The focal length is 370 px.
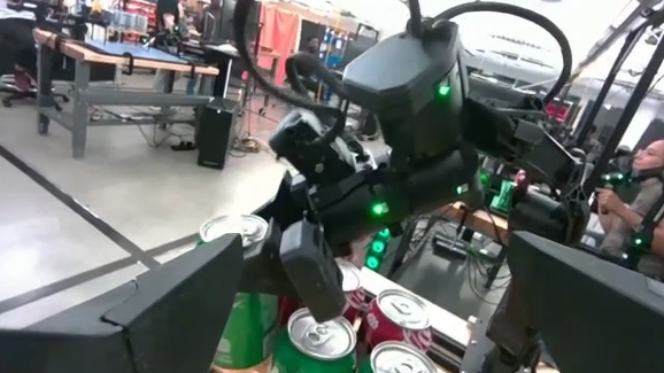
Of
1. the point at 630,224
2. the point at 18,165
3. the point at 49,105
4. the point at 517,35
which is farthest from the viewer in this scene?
the point at 517,35

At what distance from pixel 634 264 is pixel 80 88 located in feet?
11.563

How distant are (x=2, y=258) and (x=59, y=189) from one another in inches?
30.26

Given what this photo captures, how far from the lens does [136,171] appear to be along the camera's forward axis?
300.2 cm

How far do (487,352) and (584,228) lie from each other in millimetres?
388

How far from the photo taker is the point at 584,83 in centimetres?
445.3

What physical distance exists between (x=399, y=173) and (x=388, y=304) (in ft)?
0.447

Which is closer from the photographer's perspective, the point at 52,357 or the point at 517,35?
the point at 52,357

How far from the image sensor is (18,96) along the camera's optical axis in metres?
3.664

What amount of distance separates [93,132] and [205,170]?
3.674 feet

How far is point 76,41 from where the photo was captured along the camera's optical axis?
9.173ft

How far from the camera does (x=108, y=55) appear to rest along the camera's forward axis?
2.769 m

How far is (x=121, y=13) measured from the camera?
313.8 cm

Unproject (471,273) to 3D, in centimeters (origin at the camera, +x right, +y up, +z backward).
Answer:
(102.1, -63.8, -268.1)

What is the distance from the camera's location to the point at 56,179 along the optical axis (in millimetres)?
2567

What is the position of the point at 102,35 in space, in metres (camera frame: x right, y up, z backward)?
(-1.887, 1.250, -3.098)

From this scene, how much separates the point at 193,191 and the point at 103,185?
0.603 meters

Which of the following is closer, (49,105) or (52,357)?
(52,357)

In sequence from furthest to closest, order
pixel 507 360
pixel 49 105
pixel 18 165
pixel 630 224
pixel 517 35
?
pixel 517 35 → pixel 49 105 → pixel 18 165 → pixel 630 224 → pixel 507 360

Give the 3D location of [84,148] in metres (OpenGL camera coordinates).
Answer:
(-1.976, 0.303, -3.015)

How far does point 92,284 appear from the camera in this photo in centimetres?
178.7

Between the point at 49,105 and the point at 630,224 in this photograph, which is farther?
the point at 49,105

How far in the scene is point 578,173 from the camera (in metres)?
0.411
